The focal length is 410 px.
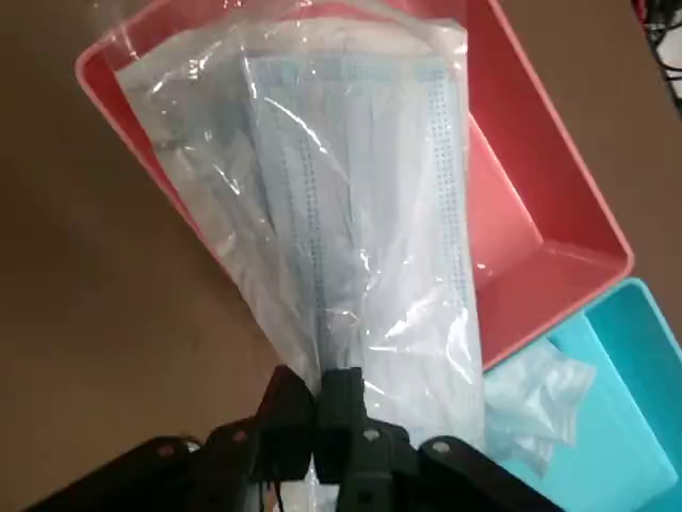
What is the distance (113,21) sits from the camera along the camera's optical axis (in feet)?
1.052

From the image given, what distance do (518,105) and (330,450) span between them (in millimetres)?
271

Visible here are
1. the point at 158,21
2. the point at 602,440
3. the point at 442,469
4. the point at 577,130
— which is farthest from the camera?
the point at 602,440

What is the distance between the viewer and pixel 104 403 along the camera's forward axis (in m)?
0.379

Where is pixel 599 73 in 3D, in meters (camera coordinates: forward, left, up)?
(0.362, -0.226, 0.166)

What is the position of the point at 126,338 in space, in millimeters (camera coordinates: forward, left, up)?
(369, 196, -70)

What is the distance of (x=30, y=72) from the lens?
1.060 ft

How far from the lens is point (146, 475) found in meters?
0.088

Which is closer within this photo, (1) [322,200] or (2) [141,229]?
(1) [322,200]

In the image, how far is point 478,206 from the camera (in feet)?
1.220

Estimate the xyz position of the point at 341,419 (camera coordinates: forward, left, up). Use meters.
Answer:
(0.110, 0.001, -0.043)

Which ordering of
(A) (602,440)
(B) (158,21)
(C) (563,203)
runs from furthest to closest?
(A) (602,440)
(C) (563,203)
(B) (158,21)

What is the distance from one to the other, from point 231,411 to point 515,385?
26.9 cm

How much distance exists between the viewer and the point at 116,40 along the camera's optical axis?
0.820 feet

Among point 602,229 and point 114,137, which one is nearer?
point 602,229

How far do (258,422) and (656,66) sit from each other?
456mm

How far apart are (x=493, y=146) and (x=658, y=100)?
0.161 metres

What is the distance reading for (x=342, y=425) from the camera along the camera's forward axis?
10.8 centimetres

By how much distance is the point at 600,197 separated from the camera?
0.922 ft

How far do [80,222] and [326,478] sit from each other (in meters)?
0.333

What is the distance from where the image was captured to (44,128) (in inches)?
13.04

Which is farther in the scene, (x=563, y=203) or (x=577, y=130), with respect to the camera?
(x=577, y=130)

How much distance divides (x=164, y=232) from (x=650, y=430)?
52.2 cm
